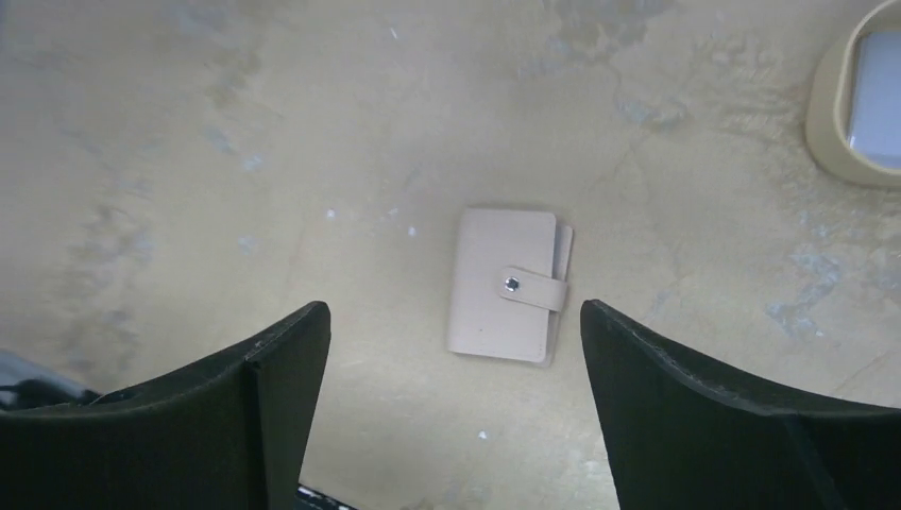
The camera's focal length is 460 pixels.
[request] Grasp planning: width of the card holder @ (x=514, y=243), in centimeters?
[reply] 8.0 cm
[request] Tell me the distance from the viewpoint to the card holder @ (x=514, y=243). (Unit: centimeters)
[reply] 32.4 cm
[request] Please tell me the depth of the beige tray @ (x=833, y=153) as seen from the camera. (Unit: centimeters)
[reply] 27.0 cm
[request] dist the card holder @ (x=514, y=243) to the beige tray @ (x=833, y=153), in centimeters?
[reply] 19.7 cm
